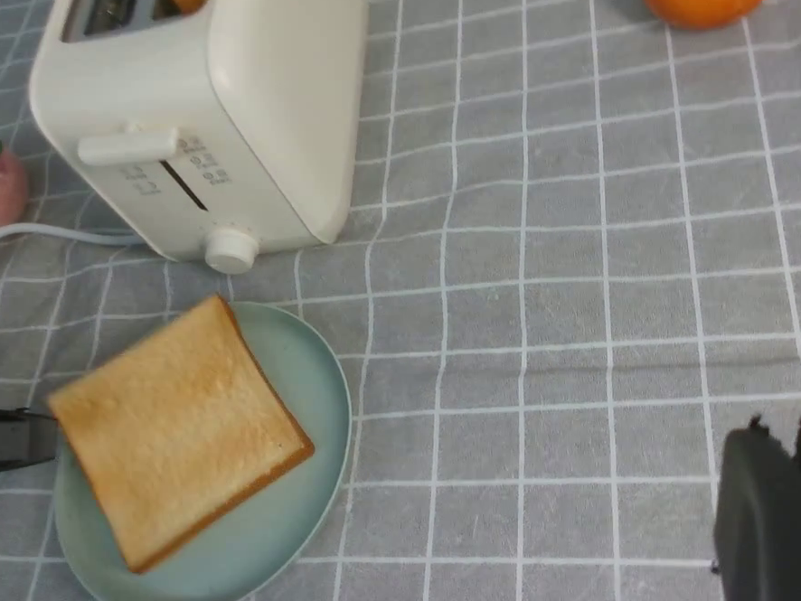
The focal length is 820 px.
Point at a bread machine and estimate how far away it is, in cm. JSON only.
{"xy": [195, 107], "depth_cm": 40.8}
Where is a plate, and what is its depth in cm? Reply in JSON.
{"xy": [240, 552], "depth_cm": 44.6}
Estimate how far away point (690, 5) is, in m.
0.506
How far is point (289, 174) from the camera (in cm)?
45.9
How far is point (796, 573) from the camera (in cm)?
7.6
